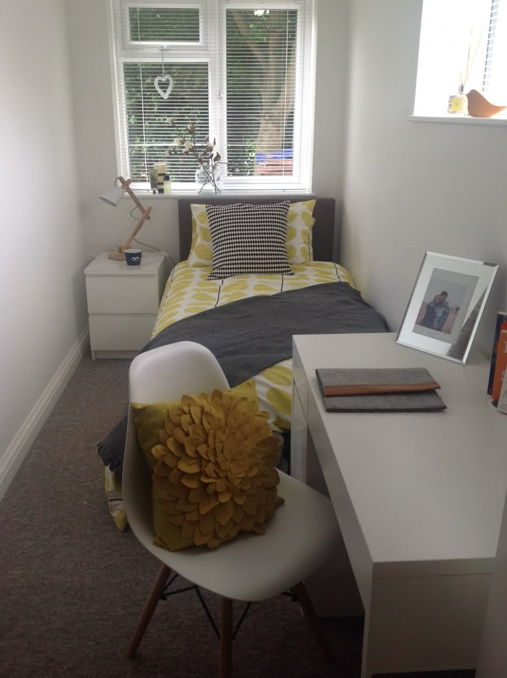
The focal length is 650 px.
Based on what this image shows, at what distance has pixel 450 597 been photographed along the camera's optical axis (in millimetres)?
1007

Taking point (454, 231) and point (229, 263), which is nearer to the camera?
point (454, 231)

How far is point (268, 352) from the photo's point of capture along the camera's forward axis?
2.46 m

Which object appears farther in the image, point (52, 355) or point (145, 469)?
point (52, 355)

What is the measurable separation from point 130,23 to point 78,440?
8.15ft

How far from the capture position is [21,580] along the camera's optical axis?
2014 mm

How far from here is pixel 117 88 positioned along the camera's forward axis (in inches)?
153

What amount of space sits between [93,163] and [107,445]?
7.22 ft

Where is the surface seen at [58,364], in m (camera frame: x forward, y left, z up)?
(3.34, 1.01, -0.13)

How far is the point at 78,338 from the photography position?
377cm

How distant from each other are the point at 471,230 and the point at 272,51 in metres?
2.42

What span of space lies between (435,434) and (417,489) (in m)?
0.23

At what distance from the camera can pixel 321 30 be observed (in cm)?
372

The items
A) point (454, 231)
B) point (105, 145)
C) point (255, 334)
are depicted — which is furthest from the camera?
point (105, 145)

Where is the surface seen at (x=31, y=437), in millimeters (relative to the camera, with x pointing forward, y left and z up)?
(2807, 966, -428)

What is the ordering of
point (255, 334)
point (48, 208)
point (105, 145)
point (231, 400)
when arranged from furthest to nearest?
point (105, 145), point (48, 208), point (255, 334), point (231, 400)

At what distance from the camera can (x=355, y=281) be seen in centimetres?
364

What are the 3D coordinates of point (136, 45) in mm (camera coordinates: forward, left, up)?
(3820, 695, 1741)

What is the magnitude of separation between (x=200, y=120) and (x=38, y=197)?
1.36 m

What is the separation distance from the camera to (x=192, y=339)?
2.61 metres

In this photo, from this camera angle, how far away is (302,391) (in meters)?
1.81

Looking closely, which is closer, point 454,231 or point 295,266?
point 454,231

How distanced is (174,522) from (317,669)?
637 millimetres
